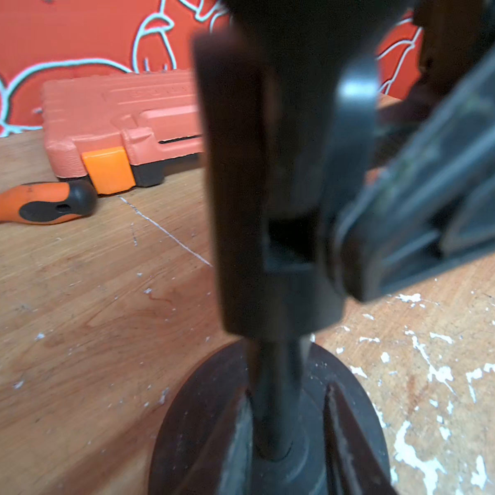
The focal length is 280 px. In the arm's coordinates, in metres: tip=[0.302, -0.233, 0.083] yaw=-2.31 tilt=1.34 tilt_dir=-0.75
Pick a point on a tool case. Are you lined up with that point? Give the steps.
Tool case: at (125, 111)
Spot straight below the gripper: (278, 459)
Error right in the picture ~ -0.170 m
Error up in the picture ~ 0.265 m
Picture right, in the arm's axes = (cos(yaw), sin(yaw)) = (cos(-2.31), sin(-2.31)) = (-0.674, -0.739)
Picture up, in the arm's axes = (-sin(yaw), cos(yaw)) = (0.739, -0.674)
Move = error right * picture right + error up * picture up = -0.170 * (-0.674, -0.739) + 0.265 * (0.739, -0.674) = (0.310, -0.053) m
Target = tip + move = (0.302, -0.233) + (0.310, -0.053) = (0.612, -0.286) m
Length of the move = sqrt(0.310**2 + (-0.053)**2) = 0.314 m
Lined up (within 0.02 m)? 0.314 >= 0.02, so no
